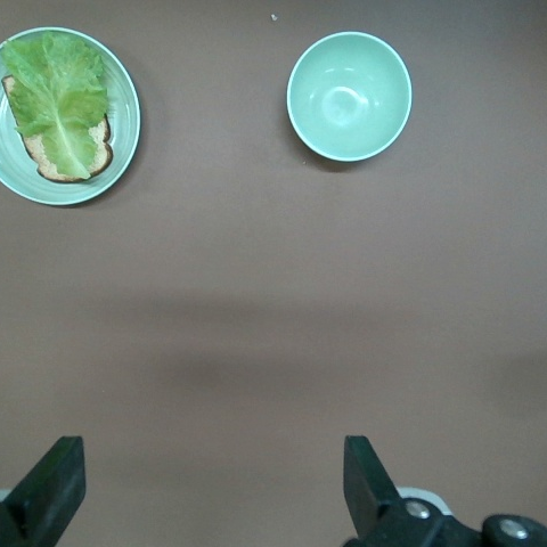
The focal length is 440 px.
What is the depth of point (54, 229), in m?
0.552
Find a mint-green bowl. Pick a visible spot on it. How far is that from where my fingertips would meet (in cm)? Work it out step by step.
Where the fingertips would meet: at (215, 445), depth ≈ 16.4 cm
Mint-green bowl: at (349, 88), depth ≈ 50.7 cm
Forward = object depth - fingertip depth = 50.7 - 16.4 = 34.3 cm
Right of the fingertips ≈ 13.3 cm
Down from the fingertips ≈ -28.2 cm
Distance = sqrt(forward^2 + right^2 + down^2) = sqrt(34.3^2 + 13.3^2 + (-28.2)^2) = 46.4 cm
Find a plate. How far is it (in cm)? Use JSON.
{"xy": [0, 145], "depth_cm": 52.9}
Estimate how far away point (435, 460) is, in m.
0.582
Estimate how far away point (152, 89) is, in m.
0.527
